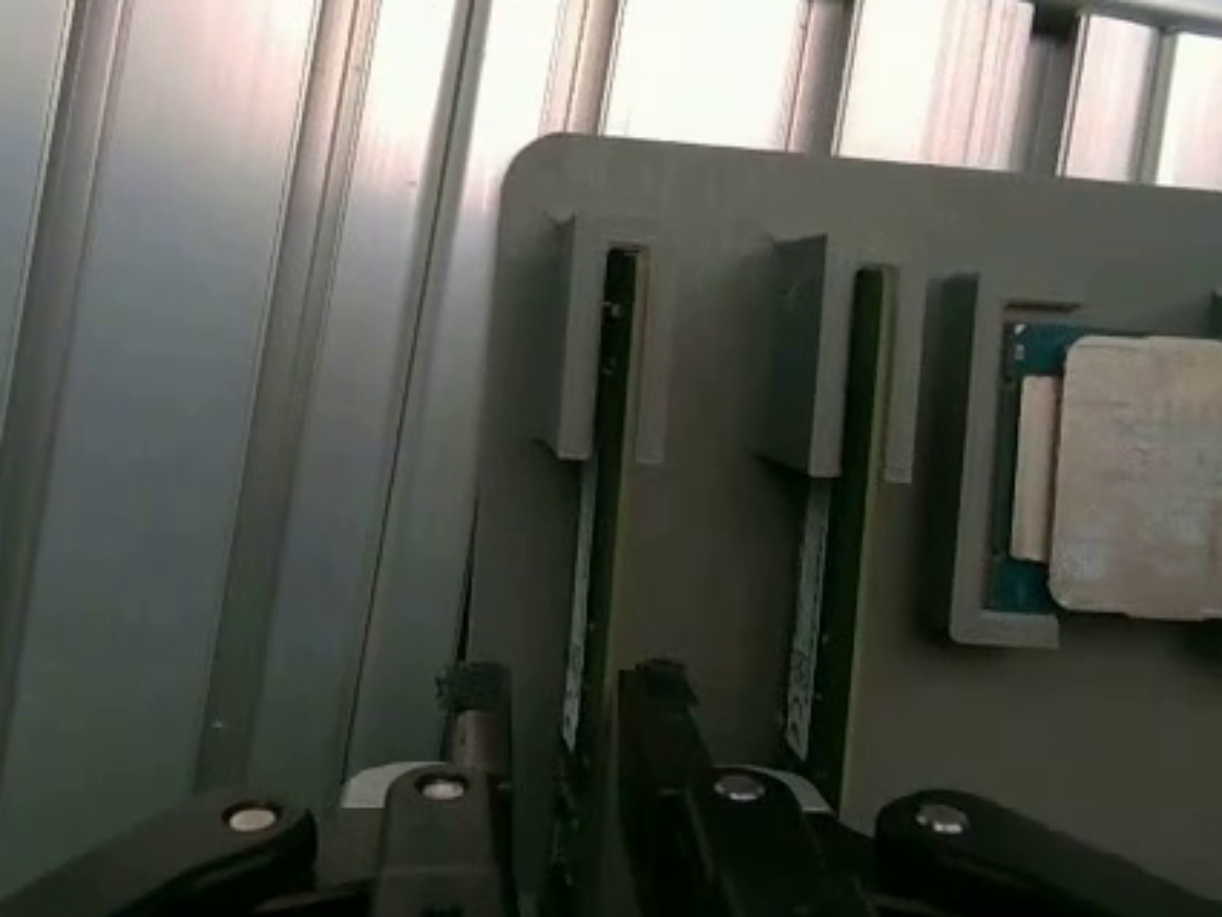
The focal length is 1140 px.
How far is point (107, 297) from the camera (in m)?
0.184
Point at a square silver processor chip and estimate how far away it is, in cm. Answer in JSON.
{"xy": [1191, 438], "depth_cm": 17.3}
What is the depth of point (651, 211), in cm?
18.3
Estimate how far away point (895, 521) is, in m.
0.183
